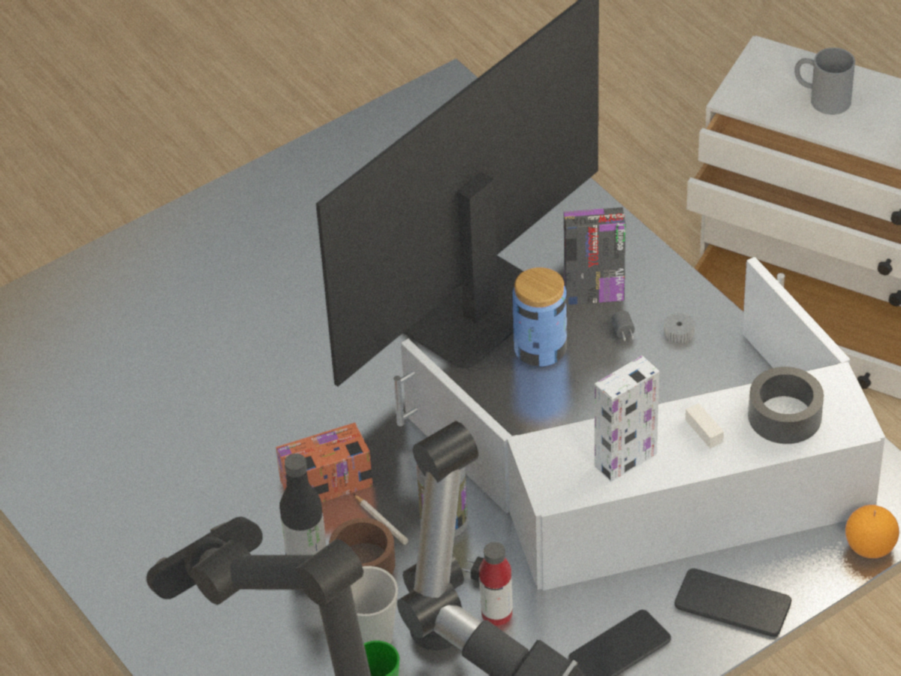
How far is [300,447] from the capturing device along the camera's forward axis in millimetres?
3952

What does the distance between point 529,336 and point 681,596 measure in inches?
19.90

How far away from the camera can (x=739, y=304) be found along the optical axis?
5.092 meters

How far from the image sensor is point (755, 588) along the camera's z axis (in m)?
3.832

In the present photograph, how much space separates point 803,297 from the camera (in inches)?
200.70

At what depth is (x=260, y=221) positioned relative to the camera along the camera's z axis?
4.397 meters

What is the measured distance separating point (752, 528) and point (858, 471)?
173 mm

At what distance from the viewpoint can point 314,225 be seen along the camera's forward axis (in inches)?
172.65

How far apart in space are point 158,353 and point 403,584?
0.610 meters

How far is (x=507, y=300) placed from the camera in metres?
4.240

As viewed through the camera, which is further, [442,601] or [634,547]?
[634,547]

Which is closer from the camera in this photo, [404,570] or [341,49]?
[404,570]

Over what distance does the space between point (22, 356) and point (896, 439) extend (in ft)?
5.324

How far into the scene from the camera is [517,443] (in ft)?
12.555

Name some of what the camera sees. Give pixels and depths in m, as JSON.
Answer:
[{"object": "charger", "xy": [623, 324], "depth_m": 4.168}, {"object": "monitor", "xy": [461, 203], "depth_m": 4.034}]

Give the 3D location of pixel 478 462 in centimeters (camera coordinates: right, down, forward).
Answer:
(4.1, 18.3, 394.5)

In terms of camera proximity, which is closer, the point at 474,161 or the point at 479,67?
the point at 474,161

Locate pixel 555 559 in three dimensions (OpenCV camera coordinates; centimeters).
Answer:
(14.9, 31.4, 380.9)
